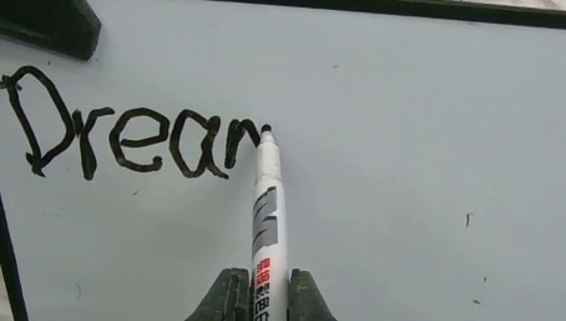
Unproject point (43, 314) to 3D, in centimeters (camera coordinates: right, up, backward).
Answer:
(-10.3, -6.6, -22.6)

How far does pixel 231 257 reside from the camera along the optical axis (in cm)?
21.8

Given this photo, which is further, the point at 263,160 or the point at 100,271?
the point at 100,271

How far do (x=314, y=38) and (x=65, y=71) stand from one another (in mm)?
82

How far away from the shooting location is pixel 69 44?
6.69 inches

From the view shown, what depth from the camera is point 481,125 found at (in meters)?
0.200

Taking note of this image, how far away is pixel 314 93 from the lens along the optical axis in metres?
0.189

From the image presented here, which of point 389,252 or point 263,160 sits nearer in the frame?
point 263,160

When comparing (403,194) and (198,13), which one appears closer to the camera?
(198,13)

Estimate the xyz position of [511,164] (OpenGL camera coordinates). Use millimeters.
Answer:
(88, -2, -207)

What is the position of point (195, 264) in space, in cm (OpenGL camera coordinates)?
(-3.6, -4.3, -21.8)

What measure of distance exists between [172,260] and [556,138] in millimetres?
157

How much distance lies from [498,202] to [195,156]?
0.397ft

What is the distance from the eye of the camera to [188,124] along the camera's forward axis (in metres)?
0.191

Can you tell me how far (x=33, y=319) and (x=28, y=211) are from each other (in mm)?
55

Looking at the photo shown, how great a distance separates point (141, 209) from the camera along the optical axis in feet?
0.675

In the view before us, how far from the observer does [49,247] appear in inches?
8.34

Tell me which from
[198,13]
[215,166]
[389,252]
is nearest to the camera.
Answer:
[198,13]

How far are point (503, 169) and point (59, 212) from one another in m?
0.171

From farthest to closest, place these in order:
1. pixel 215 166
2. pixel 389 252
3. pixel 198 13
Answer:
pixel 389 252 → pixel 215 166 → pixel 198 13

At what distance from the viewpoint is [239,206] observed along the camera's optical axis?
20.7cm

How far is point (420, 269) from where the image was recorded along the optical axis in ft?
0.746

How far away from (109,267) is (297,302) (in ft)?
0.423
